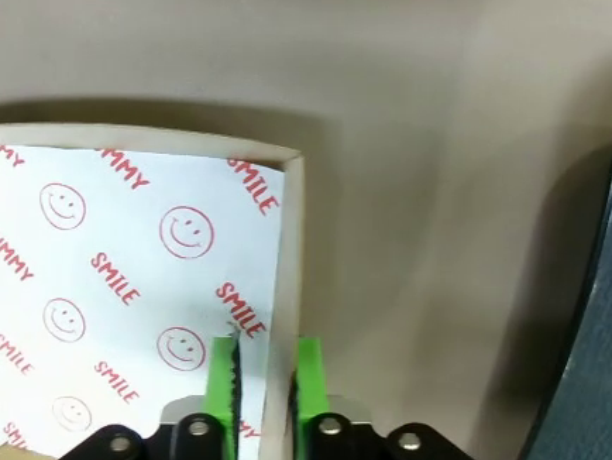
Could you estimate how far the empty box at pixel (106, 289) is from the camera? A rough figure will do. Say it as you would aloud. One hundred sixty-one millimetres
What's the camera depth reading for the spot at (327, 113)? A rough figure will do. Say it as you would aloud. One hundred forty-five millimetres
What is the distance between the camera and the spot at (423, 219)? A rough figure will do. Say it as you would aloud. One hundred fifty-three millimetres
